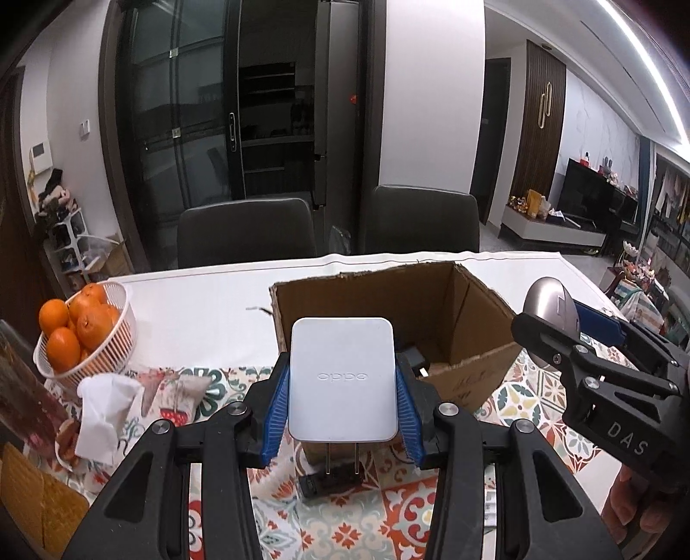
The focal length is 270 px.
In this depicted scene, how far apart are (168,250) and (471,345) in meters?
1.757

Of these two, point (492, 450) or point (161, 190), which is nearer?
point (492, 450)

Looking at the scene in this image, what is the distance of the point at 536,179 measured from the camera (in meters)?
2.078

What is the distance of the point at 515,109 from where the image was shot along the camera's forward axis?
1.736 metres

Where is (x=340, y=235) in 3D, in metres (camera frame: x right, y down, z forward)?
(-0.007, -0.367, 1.665)

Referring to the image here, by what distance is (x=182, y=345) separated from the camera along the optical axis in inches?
14.80

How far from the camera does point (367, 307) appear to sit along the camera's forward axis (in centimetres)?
31.3

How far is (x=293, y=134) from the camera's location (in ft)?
8.843

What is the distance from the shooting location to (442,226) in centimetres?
76.1

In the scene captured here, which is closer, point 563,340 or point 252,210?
point 563,340

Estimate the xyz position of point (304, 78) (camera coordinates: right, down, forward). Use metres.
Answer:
(-0.431, -2.453, 2.276)

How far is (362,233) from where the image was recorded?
5.242ft

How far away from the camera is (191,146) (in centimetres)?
108.7

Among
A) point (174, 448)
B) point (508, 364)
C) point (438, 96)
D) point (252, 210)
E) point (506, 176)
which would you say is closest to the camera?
point (174, 448)

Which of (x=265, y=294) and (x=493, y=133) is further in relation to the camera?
(x=493, y=133)

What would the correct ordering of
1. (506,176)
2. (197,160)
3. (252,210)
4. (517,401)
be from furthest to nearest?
(506,176), (197,160), (252,210), (517,401)

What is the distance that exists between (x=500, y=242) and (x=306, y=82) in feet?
9.176

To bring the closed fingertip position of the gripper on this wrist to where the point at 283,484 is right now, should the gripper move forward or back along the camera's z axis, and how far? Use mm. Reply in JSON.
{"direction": "forward", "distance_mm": 97}

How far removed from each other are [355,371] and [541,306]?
0.110 meters

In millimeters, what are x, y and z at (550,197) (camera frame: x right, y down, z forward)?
(2423, -1103, 2217)

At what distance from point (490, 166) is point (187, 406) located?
10.757 feet

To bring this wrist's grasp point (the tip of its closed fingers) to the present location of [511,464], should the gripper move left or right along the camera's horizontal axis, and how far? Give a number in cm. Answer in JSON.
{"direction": "right", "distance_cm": 4.9}

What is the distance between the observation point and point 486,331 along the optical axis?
27.4cm

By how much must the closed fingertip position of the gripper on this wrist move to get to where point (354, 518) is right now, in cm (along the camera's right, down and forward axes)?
(1.3, 19.8, 6.9)

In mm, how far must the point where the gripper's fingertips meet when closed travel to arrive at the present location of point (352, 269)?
435

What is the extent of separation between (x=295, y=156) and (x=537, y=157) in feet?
8.867

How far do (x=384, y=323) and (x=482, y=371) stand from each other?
150 millimetres
